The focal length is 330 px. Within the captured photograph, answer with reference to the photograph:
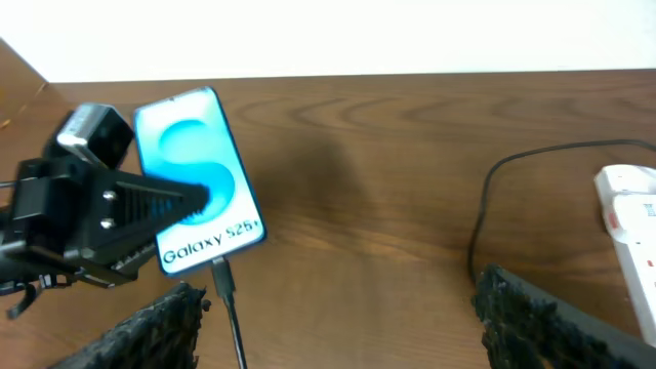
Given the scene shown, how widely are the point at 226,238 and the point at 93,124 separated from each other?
0.138 metres

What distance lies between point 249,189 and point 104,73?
0.734m

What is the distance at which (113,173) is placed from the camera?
0.747 ft

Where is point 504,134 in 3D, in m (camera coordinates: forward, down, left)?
(0.494, -0.072, -0.269)

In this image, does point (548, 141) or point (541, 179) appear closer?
point (541, 179)

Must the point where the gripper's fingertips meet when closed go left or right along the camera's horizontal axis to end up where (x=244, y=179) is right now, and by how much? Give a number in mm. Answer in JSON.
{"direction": "left", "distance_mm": 61}

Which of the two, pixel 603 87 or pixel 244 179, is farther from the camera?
pixel 603 87

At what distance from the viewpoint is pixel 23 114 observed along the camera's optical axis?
0.797m

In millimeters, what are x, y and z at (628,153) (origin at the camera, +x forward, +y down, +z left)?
(440, -40, -405)

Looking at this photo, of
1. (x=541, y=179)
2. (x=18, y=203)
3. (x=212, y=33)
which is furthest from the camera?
(x=212, y=33)

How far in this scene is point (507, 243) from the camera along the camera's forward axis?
40.3 centimetres

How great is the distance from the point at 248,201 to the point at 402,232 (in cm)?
25.3

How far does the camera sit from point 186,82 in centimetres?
73.2

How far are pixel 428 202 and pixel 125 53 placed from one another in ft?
2.255

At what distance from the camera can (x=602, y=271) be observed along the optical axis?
0.366m

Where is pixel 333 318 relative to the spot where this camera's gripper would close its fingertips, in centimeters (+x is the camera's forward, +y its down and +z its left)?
(29.8, 12.5, -1.1)

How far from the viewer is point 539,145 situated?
473 mm

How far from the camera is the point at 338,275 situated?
0.421 metres

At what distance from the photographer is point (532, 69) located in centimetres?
54.6

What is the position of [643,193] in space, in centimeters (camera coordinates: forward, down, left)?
(36.4, 1.1, -35.1)

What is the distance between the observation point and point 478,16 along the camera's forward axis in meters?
0.495

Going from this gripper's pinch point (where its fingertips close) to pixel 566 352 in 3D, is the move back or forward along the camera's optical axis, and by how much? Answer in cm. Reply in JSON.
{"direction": "back", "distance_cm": 3.9}

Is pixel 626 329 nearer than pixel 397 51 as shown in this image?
Yes

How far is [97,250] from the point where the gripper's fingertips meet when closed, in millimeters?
177

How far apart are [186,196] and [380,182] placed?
31.1 centimetres

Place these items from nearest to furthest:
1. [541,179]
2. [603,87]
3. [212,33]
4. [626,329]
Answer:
[626,329] → [541,179] → [603,87] → [212,33]

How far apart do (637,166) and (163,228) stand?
52.0 cm
